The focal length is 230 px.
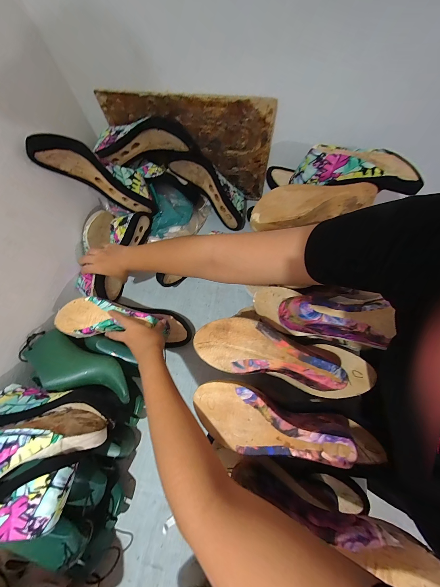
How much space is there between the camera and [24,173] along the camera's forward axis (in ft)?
1.348

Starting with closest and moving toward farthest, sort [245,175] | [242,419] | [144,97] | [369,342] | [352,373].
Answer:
[242,419], [369,342], [352,373], [144,97], [245,175]

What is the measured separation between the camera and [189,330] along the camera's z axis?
53.3 centimetres

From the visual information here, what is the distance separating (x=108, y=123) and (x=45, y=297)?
42.0cm

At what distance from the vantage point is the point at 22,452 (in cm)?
32.9

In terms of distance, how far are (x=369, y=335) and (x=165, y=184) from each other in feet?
1.807

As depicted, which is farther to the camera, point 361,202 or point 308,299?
point 361,202

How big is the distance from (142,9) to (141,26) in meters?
0.029

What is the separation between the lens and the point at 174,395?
1.029ft

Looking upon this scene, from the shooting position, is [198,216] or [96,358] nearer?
[96,358]

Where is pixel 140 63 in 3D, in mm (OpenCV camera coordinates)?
(-138, -400, 400)

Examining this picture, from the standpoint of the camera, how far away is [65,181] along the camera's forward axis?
48.8 cm

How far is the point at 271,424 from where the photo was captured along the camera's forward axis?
28.8 centimetres

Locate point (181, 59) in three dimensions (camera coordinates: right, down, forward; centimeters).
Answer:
(-5.9, -36.1, 35.6)

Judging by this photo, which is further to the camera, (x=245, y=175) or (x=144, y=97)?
(x=245, y=175)

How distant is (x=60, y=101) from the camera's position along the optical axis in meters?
0.510

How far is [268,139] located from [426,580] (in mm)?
686

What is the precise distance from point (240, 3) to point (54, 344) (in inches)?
21.90

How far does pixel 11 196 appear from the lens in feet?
1.309

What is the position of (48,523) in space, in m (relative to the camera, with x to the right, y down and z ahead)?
(-0.219, 0.294, 0.295)

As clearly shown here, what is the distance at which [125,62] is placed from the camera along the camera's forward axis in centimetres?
41.1

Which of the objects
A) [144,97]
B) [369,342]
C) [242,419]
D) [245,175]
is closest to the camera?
[242,419]
